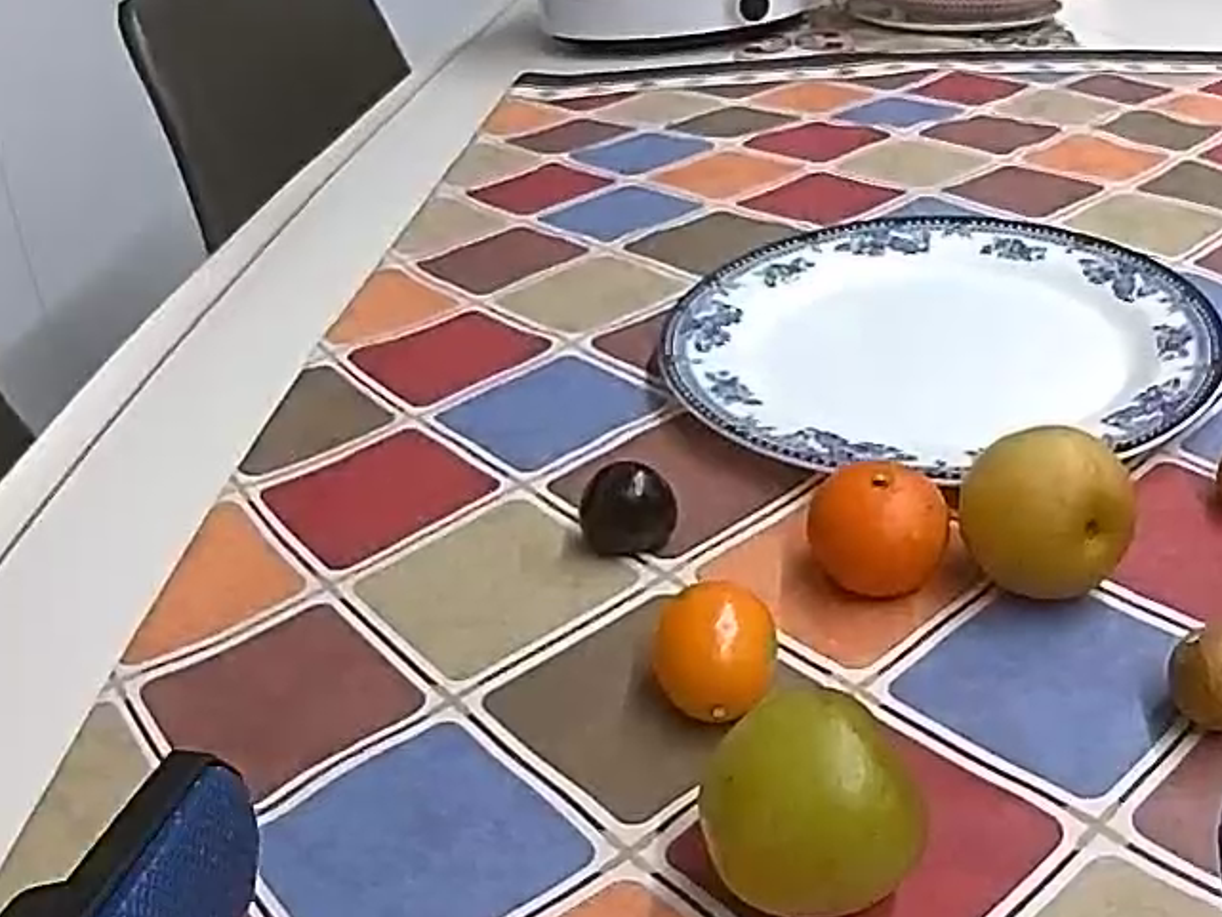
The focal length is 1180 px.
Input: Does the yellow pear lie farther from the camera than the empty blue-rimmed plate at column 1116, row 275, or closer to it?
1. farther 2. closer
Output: 2. closer
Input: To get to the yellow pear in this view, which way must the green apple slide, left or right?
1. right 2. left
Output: 1. right
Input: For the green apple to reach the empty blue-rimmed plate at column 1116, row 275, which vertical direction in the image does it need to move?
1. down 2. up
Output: 2. up
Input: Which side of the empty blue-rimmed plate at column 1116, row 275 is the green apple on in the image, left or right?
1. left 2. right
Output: 1. left
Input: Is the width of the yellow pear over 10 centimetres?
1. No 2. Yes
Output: 1. No
